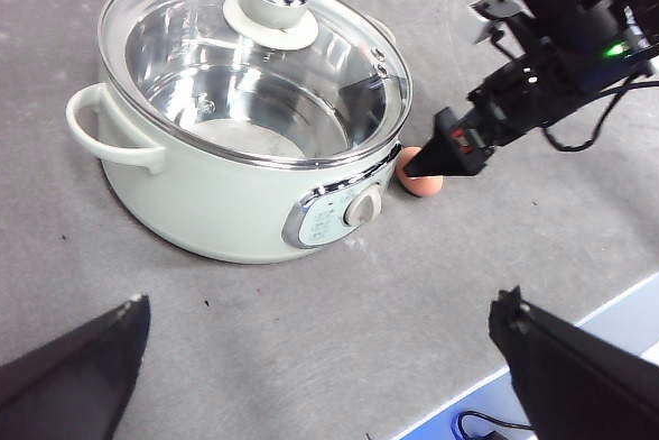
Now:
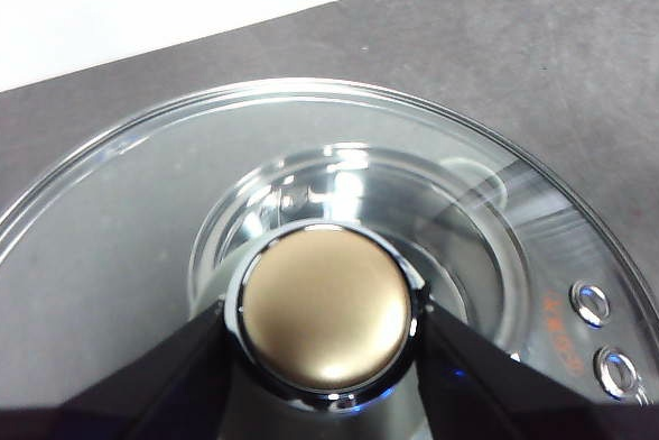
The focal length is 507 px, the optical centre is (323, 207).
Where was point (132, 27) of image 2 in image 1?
out of view
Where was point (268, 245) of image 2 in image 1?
moved
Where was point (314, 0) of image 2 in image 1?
out of view
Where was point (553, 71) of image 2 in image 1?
[444, 14]
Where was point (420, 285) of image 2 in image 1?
moved
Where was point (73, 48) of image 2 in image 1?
out of view
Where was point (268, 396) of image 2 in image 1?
moved
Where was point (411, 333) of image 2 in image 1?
moved
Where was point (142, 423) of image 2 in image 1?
on the gripper
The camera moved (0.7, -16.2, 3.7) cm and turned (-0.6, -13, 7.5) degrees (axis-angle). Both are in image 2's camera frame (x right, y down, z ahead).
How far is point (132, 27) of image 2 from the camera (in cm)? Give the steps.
Match in image 1: out of view, so can't triangulate
Depth ~ 70.6 cm
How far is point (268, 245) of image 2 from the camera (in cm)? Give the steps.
Match in image 1: it moved, so can't triangulate
Depth ~ 12.7 cm
